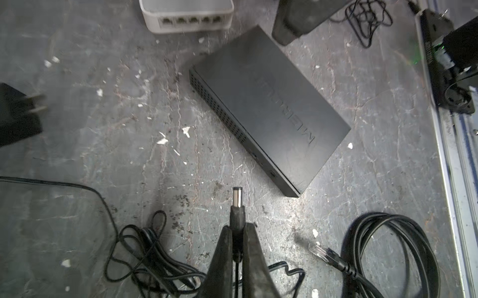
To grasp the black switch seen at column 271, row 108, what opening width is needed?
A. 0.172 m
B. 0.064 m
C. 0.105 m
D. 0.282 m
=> C. 0.105 m
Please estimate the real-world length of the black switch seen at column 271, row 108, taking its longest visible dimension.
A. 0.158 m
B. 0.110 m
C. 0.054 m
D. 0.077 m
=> A. 0.158 m
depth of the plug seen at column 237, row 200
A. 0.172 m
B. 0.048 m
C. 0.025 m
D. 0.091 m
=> D. 0.091 m
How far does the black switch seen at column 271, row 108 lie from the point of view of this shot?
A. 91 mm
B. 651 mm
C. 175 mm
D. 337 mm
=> C. 175 mm
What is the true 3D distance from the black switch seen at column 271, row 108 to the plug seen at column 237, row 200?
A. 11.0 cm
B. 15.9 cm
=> A. 11.0 cm
